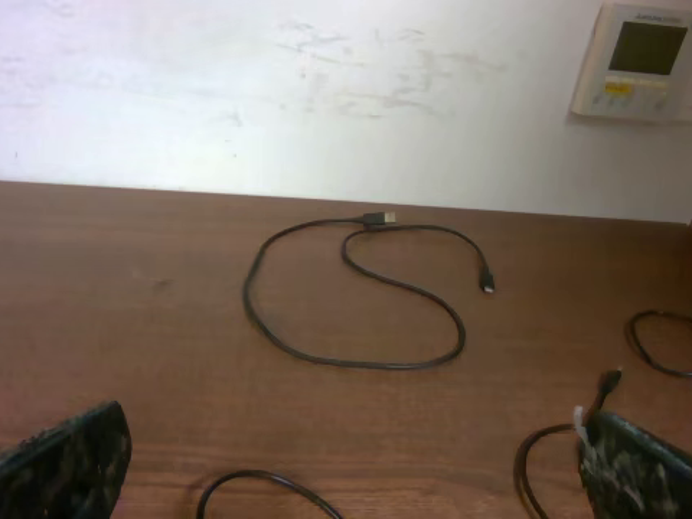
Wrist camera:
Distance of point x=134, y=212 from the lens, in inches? 21.4 inches
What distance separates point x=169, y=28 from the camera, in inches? 20.3 inches
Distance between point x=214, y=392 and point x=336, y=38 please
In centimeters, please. 40.6 centimeters
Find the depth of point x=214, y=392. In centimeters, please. 32.1 centimeters
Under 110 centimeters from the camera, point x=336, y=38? Yes
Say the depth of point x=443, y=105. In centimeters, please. 56.9 centimeters
